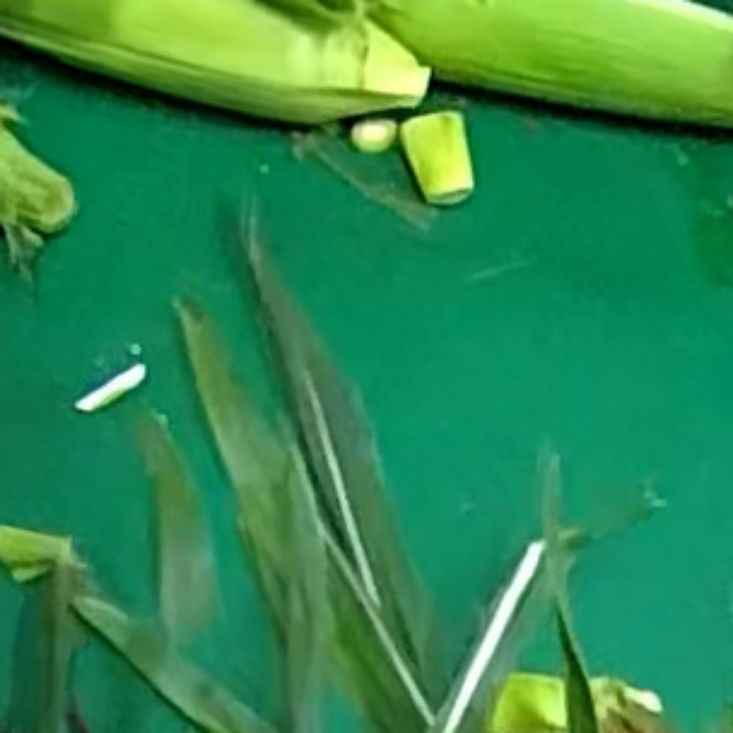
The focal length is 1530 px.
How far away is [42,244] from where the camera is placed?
0.616 m

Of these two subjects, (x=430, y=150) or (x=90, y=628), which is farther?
(x=430, y=150)

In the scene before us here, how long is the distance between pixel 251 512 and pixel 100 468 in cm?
6.0

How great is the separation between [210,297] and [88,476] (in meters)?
0.090

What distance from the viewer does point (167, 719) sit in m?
0.519

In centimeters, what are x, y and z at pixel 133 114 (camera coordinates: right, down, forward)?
(-10.1, -11.0, 65.8)

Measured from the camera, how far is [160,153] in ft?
2.125

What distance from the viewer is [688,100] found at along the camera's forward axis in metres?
0.637

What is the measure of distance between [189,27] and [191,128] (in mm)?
59

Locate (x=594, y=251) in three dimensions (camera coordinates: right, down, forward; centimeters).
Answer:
(9.3, -4.7, 62.1)

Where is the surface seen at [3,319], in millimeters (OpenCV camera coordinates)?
(-146, -19, 612)

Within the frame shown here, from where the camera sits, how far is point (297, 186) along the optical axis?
0.636 metres

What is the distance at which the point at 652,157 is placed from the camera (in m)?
0.647

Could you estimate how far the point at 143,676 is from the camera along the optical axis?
0.526 metres

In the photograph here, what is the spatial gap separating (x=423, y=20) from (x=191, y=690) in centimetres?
28.6

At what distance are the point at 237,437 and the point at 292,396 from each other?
0.086ft

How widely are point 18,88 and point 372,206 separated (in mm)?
166

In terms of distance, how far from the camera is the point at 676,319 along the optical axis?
60.5 centimetres

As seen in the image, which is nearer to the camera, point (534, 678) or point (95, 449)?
point (534, 678)

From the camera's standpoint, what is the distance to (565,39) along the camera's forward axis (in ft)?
2.056
